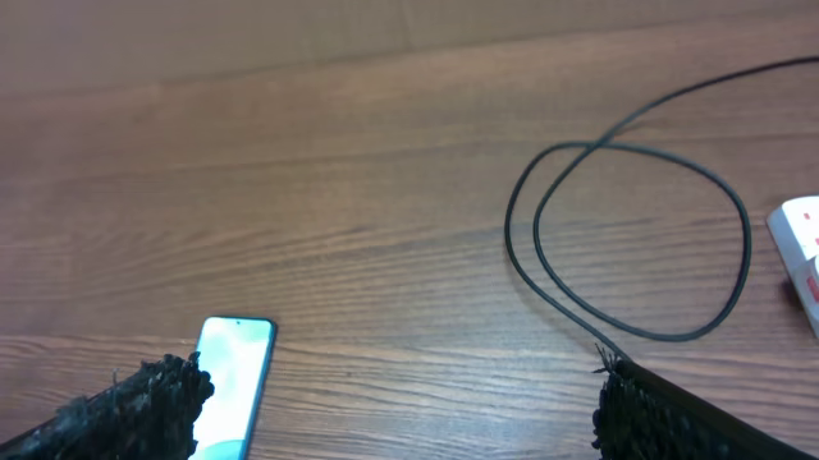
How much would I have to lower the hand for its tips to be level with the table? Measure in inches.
about 10.2 inches
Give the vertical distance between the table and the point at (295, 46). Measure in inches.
about 1.0 inches
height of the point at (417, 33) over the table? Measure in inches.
about 0.9 inches
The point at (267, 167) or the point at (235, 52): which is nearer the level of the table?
the point at (267, 167)
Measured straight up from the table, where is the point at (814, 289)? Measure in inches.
about 1.6 inches
